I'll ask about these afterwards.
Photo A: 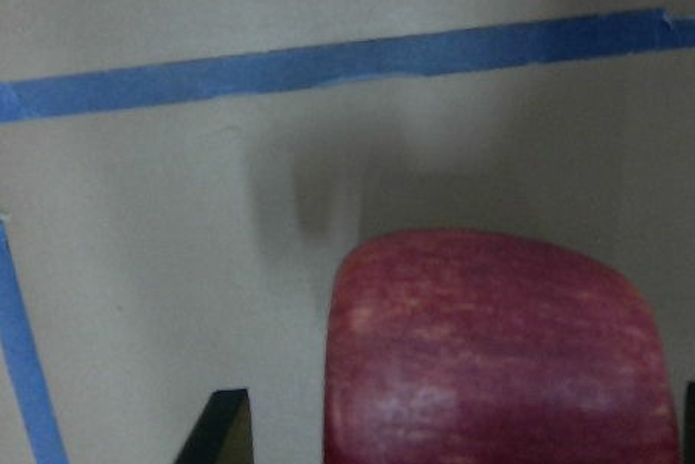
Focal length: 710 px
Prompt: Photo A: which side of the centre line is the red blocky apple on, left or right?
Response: right

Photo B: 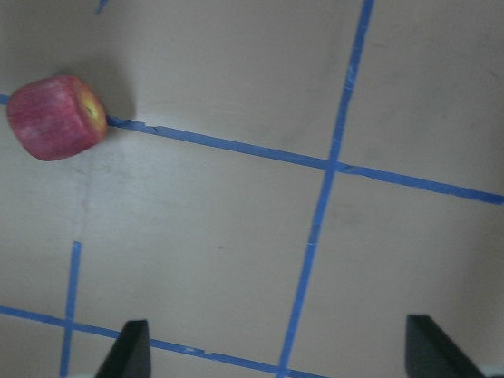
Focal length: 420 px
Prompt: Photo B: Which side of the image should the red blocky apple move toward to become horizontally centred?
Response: right

